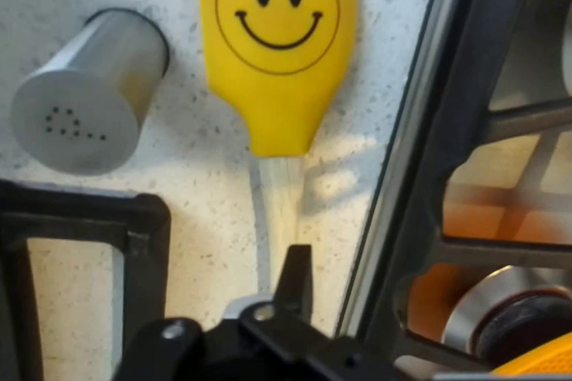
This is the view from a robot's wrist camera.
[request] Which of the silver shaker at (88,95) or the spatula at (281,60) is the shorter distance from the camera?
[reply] The silver shaker.
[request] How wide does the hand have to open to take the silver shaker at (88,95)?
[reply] 1.4in.
